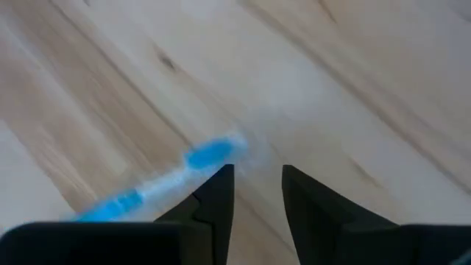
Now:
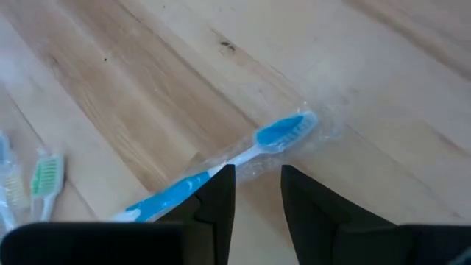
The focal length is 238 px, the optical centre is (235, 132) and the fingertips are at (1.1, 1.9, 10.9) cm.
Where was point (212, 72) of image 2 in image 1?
[150, 88]
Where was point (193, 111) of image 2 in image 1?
[127, 125]
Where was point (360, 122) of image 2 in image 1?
[285, 148]
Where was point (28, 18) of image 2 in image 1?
out of view
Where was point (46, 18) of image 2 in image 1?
out of view
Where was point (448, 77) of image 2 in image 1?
[364, 114]
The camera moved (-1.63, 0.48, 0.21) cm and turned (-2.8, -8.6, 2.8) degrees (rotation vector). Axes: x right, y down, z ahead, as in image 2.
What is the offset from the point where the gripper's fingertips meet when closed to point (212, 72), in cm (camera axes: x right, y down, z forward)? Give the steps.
Same point in image 1: (150, 88)
Lens distortion: small
With the camera's turn undone = (150, 88) rotated by (2.8, 8.6, -2.8) degrees = (186, 81)
Shift in x = 186 - 212 = -26 px
Pixels from centre = 186 - 235 = -49 px
Depth = (focal length * move right - pixels from centre * move ahead) / shift = (238 * (-1.63) - (-49) * 0.21) / (-26) = (-387.94 - (-10.29)) / (-26) = -377.65 / (-26) = 14.5 cm
Right of the camera = (x - centre x) * depth / focal length = (212 - 235) * 14.5 / 238 = -1.4 cm
Down from the camera = (y - centre y) * depth / focal length = (72 - 132) * 14.5 / 238 = -3.7 cm
From the fingertips = (right, down, depth) - fingertips = (-1.4, -3.7, 14.5) - (1.1, 1.9, 10.9) = (-2.5, -5.6, 3.6) cm
Would closing now pinch that exact spot? no
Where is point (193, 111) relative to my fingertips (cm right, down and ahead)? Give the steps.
Same point in image 1: (127, 125)
Lens distortion: small
With the camera's turn undone = (127, 125) rotated by (2.8, 8.6, -2.8) degrees = (167, 118)
Shift in x = 167 - 193 = -26 px
Pixels from centre = 167 - 235 = -68 px
Depth = (focal length * move right - pixels from centre * move ahead) / shift = (238 * (-1.63) - (-68) * 0.21) / (-26) = (-387.94 - (-14.28)) / (-26) = -373.66 / (-26) = 14.4 cm
Right of the camera = (x - centre x) * depth / focal length = (193 - 235) * 14.4 / 238 = -2.5 cm
Down from the camera = (y - centre y) * depth / focal length = (111 - 132) * 14.4 / 238 = -1.3 cm
From the fingertips = (right, down, depth) - fingertips = (-2.5, -1.3, 14.4) - (1.1, 1.9, 10.9) = (-3.6, -3.2, 3.5) cm
Would closing now pinch that exact spot? no
